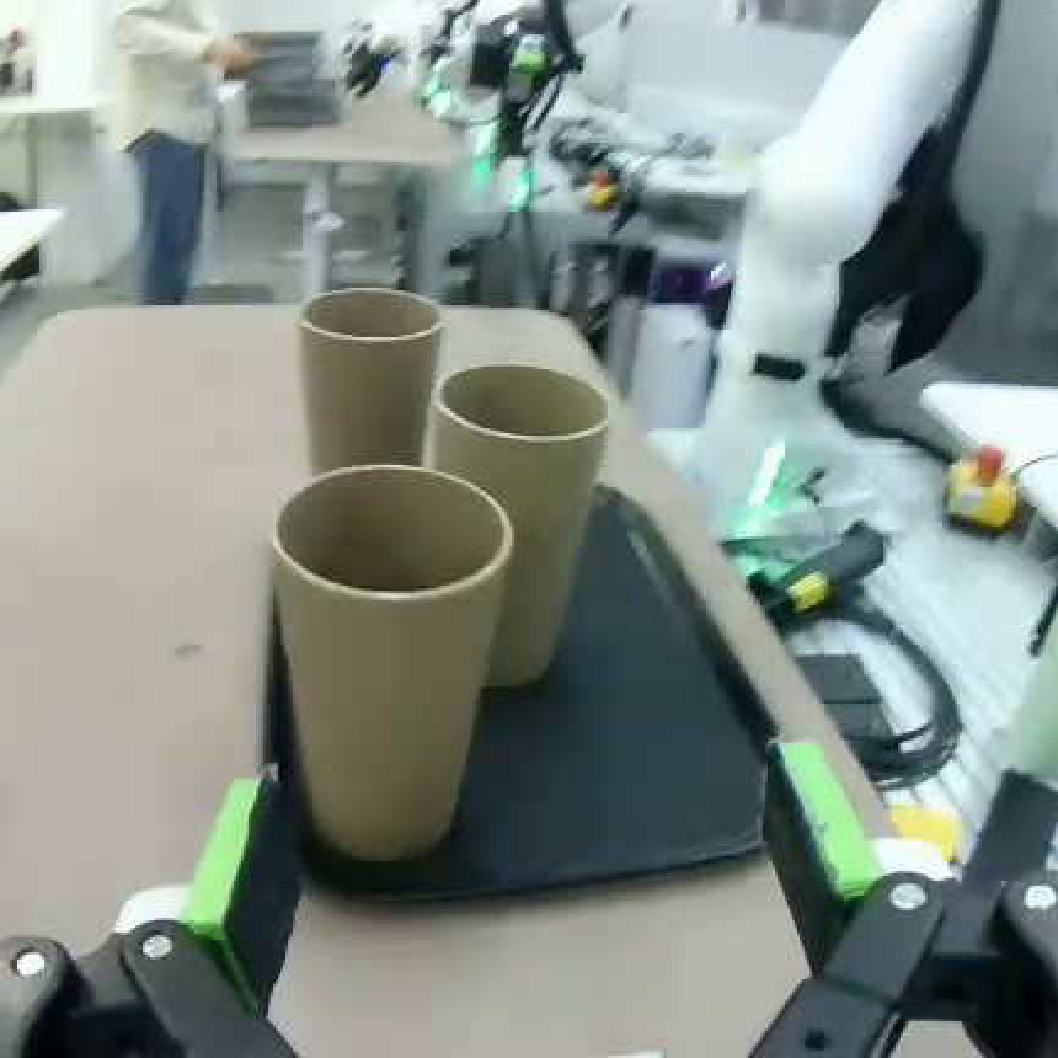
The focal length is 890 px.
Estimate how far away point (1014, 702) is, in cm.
72.0
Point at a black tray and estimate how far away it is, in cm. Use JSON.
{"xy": [616, 768], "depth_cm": 42.9}
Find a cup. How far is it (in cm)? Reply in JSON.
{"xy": [392, 554], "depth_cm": 35.8}
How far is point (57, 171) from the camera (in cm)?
329.5
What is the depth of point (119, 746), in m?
0.399
